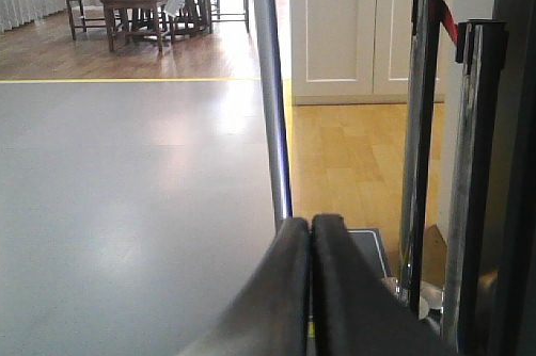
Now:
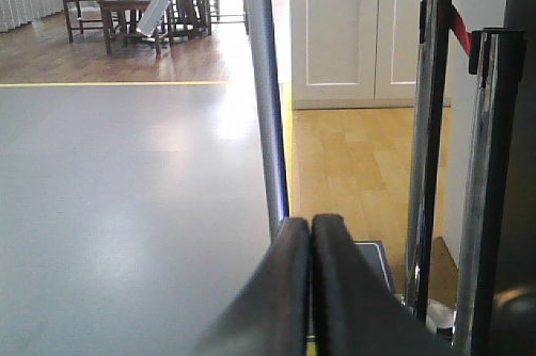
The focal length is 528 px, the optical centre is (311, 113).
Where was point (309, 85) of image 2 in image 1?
[308, 81]
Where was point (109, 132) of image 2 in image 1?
[113, 127]
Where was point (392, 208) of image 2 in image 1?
[388, 198]
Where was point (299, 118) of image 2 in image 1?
[299, 114]
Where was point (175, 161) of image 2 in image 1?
[178, 154]
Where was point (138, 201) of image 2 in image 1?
[142, 193]
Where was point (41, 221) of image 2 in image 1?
[48, 211]
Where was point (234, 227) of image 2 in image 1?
[235, 217]
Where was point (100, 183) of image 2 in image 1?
[105, 176]
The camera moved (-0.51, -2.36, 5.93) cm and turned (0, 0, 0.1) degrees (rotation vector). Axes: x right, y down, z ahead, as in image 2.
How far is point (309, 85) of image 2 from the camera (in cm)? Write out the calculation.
In image 1: (308, 81)
Lens distortion: small
With the camera's turn undone = (308, 81) rotated by (0, 0, -0.1) degrees = (308, 81)
Disparity in y = 81 - 85 = -4 px, too small to triangulate
Estimated depth ≈ 268.8 cm
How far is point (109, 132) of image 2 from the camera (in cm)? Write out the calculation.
In image 1: (113, 127)
Lens distortion: small
With the camera's turn undone = (113, 127) rotated by (0, 0, -0.1) degrees = (113, 127)
Disparity in y = 127 - 132 = -5 px, too small to triangulate
Estimated depth ≈ 263.6 cm
